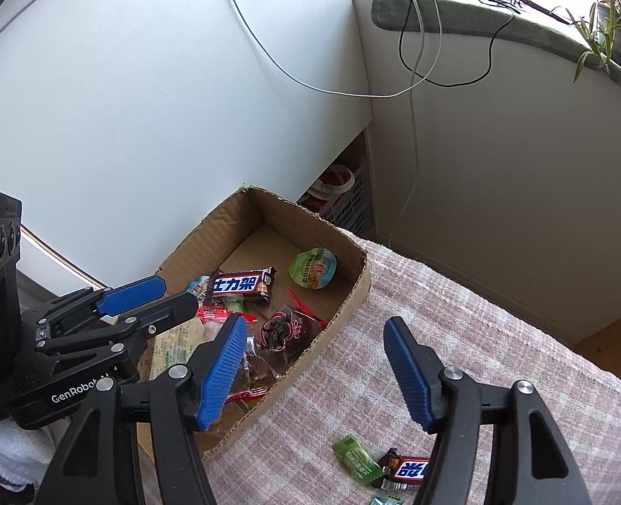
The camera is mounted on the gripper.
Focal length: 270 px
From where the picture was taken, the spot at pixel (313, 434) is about 0.191 m away.
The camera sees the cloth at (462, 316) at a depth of 0.209 m.
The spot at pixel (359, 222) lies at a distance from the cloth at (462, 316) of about 0.658 m.
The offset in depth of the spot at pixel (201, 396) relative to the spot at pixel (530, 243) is -0.418 m.
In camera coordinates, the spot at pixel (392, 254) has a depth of 0.263 m.
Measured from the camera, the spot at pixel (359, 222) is 0.848 m away.
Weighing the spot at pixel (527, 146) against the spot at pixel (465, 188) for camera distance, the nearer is the spot at pixel (527, 146).
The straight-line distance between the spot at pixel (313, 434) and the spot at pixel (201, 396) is 0.171 m.
